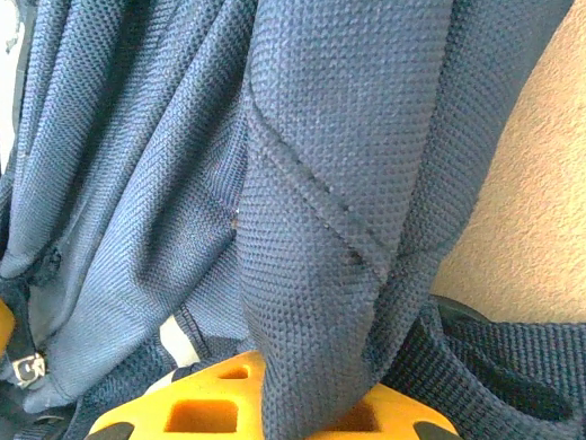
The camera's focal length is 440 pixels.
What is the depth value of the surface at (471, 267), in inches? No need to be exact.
4
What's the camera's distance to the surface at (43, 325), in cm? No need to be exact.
15
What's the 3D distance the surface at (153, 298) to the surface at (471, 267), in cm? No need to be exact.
8
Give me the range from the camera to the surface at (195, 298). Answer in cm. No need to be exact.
11
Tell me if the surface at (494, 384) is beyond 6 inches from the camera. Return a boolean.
False
